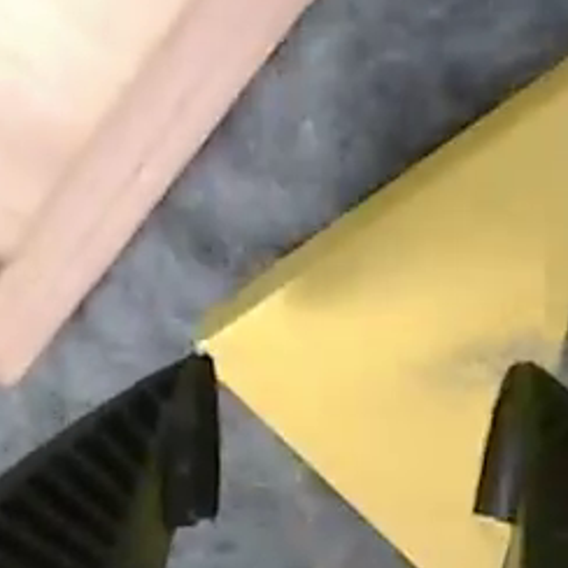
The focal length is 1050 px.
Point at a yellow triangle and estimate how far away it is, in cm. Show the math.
Position in the image: (380, 334)
Endpoints: (295, 253), (566, 327)
Apparent size = √((566 − 295)² + (327 − 253)²) = 281 px
Actual size ≈ 3.7 cm
Distance = focal length × actual size / apparent size = 1050 × 3.7 / 281 = 13.8 cm
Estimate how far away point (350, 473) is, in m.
0.154
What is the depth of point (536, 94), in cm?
12.6
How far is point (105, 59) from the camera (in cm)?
13.0
